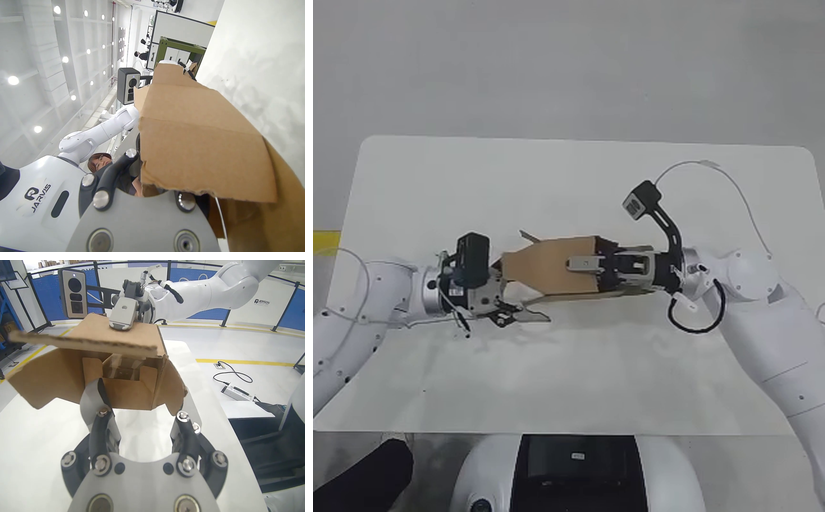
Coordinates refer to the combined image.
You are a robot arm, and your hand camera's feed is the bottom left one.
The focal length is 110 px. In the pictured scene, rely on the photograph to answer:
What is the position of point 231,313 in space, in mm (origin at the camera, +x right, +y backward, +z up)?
(2093, -2628, 1813)

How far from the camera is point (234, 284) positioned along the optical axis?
10.70 inches

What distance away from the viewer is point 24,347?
6.295 feet

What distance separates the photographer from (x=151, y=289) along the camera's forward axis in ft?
0.76

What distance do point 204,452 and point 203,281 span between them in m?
0.39

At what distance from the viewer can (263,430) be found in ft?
1.77

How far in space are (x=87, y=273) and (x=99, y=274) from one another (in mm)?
249

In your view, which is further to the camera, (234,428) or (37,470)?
(234,428)

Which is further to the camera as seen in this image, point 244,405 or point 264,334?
point 264,334

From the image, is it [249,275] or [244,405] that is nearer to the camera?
[249,275]

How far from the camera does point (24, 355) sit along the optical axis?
1702 millimetres

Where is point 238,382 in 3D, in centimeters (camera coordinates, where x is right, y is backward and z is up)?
(108.7, -129.2, 6.8)

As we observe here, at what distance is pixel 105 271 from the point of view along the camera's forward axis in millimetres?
2078

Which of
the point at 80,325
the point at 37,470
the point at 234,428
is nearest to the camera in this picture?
the point at 80,325

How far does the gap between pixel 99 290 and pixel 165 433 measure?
0.31 m

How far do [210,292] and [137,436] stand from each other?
1.303 feet

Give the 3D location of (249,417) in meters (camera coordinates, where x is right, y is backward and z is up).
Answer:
(0.515, -0.539, -0.148)

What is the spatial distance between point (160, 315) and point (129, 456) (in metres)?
0.32

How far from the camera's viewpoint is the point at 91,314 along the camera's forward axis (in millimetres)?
128

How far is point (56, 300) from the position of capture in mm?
2397

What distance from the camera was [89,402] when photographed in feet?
0.30

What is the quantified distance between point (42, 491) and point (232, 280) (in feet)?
2.02

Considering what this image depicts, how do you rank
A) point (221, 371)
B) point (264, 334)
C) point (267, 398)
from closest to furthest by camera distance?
point (267, 398), point (221, 371), point (264, 334)
